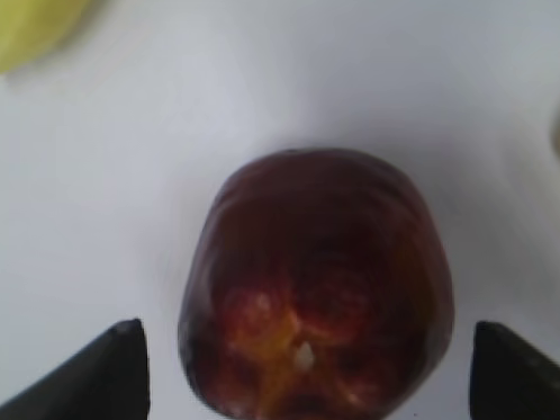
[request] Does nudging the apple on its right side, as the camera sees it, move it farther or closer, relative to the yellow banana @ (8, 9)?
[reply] Closer.
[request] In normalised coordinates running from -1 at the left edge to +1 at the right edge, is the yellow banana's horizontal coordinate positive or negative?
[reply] Negative.
